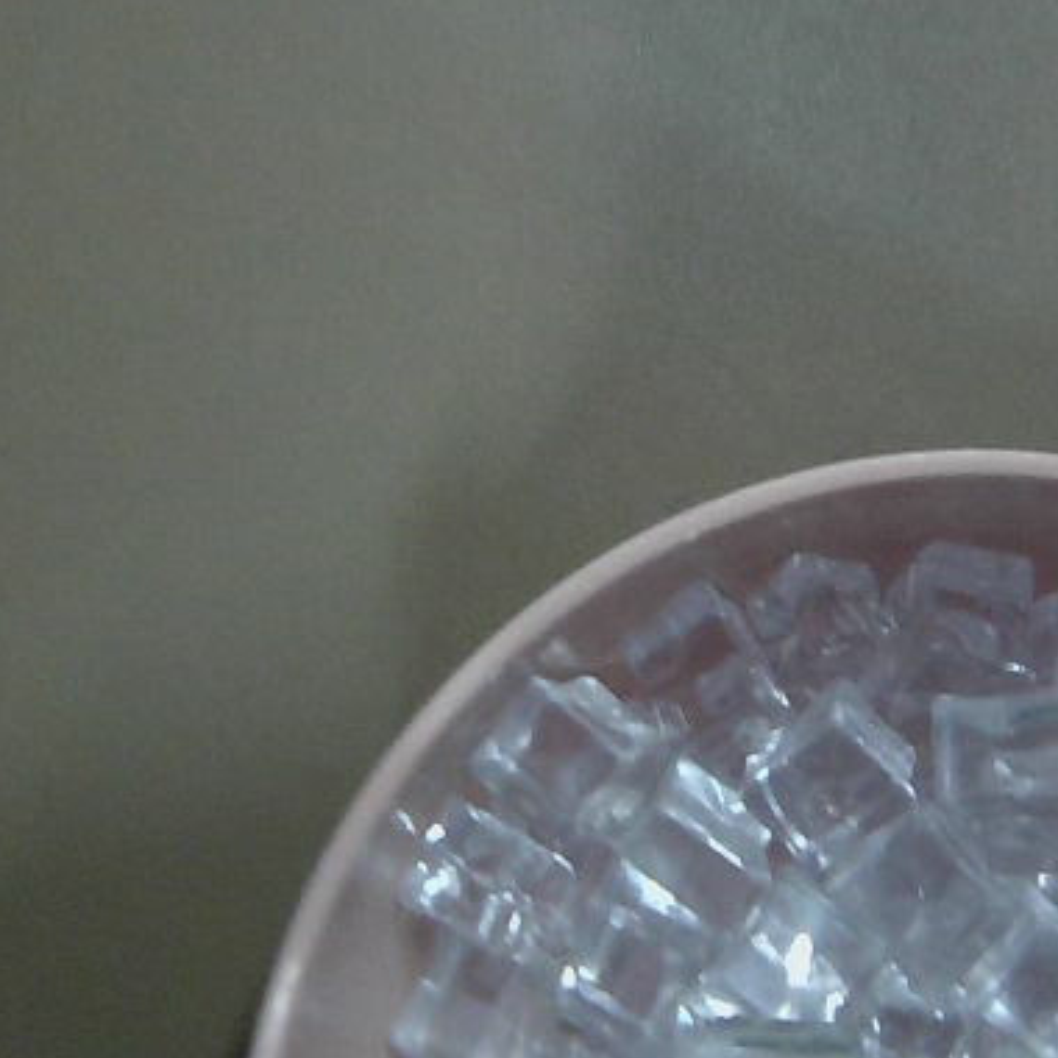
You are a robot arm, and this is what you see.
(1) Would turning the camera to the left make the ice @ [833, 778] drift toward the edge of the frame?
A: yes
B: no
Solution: A
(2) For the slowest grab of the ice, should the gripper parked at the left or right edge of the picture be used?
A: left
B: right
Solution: A
